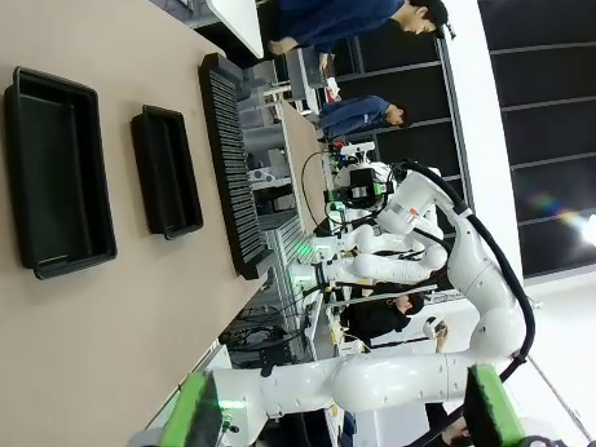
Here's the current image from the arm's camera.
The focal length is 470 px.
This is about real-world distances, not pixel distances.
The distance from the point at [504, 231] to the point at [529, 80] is 1.91 meters.
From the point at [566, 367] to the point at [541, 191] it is 2.43 meters.
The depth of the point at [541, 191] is 5.30 meters.
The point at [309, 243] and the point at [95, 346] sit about 2.09 meters from each other.
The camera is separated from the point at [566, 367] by 3.72 meters.
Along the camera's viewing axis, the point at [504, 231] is 5.22 meters out.
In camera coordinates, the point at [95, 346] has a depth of 0.46 meters.
